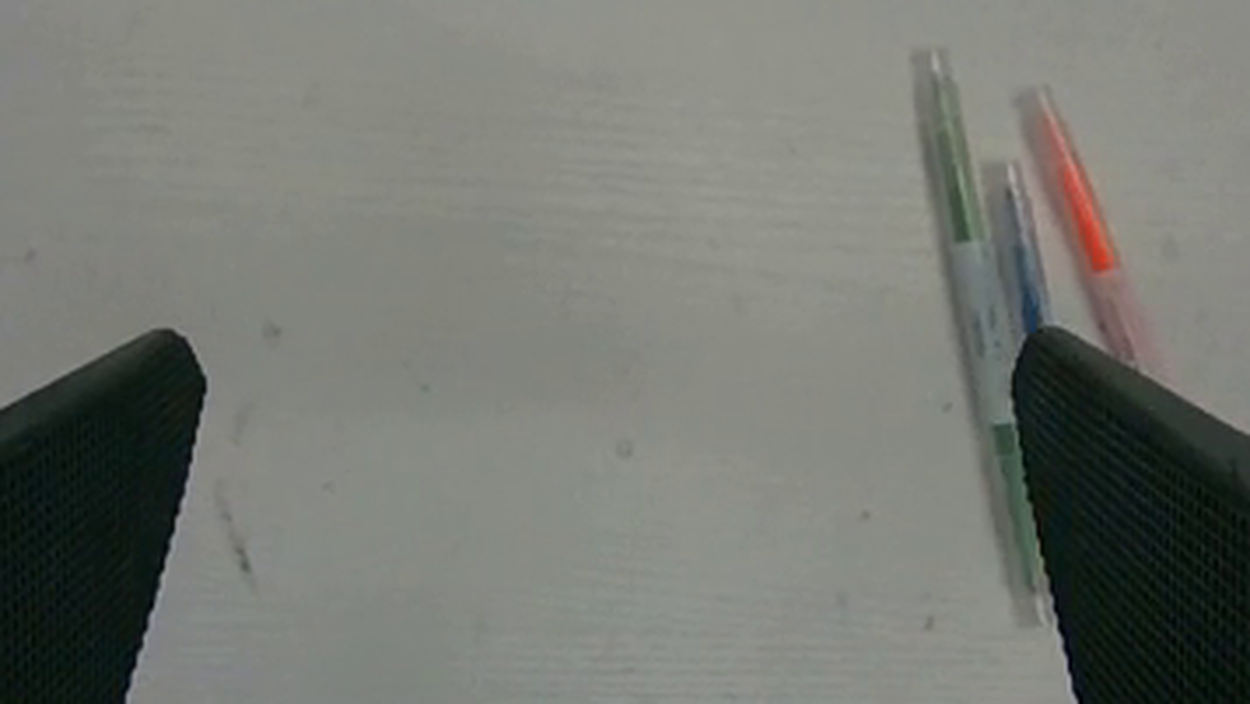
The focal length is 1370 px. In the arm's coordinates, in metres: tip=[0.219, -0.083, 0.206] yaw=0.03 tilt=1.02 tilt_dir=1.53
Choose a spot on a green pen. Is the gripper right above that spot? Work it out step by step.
Green pen: pixel (982, 313)
Going straight down, the gripper lands at: (533, 438)
Gap right in the image ≈ 0.117 m
Gap up in the image ≈ 0.033 m
Image right, in the arm's axes = (cos(yaw), sin(yaw)) = (cos(0.03), sin(0.03)) = (1.000, 0.030)
Image up, in the arm's axes = (-sin(yaw), cos(yaw)) = (-0.030, 1.000)
Move = gap right × image right + gap up × image up = 0.117 × (1.000, 0.030) + 0.033 × (-0.030, 1.000) = (0.116, 0.037) m
Goal = tip + move = (0.219, -0.083) + (0.116, 0.037) = (0.335, -0.046) m
Length of the move = √(0.116² + 0.037²) = 0.122 m
Lined up (within 0.02 m)? 0.122 ≥ 0.02, so no
